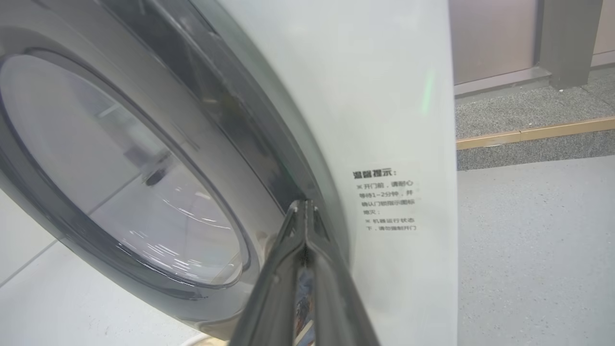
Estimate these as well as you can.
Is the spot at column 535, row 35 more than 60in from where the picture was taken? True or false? False
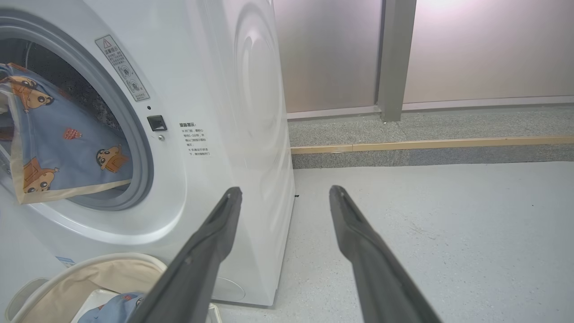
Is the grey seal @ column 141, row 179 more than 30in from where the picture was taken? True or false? False
